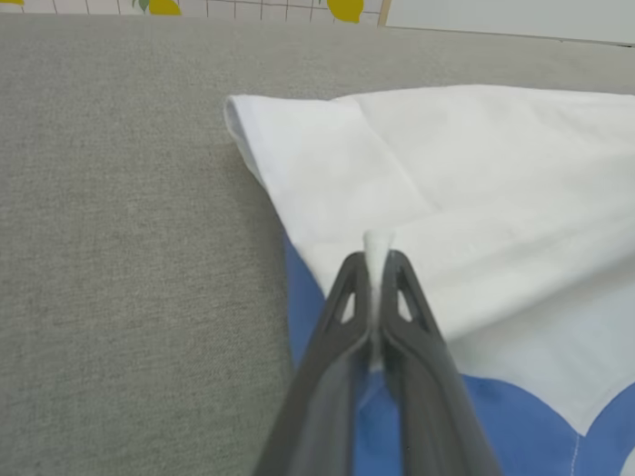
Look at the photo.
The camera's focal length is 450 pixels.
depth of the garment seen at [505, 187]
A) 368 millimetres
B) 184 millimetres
B)
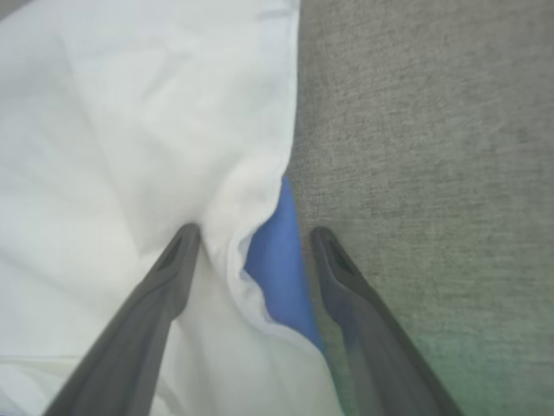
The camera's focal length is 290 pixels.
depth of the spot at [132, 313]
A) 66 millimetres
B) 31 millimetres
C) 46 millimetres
A)
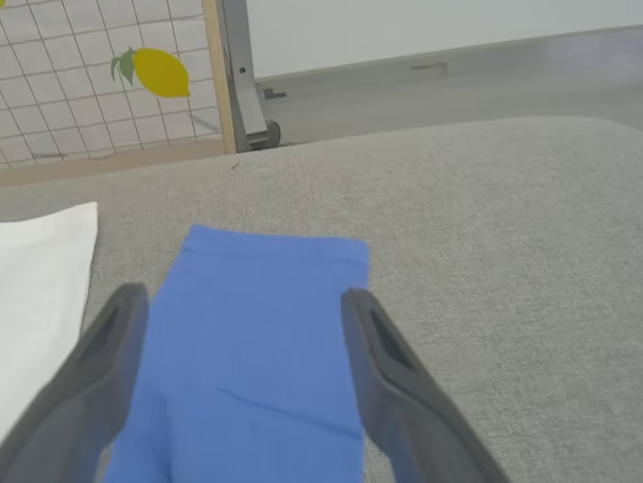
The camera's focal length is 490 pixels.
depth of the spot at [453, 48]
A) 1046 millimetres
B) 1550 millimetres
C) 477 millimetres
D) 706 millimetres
A)
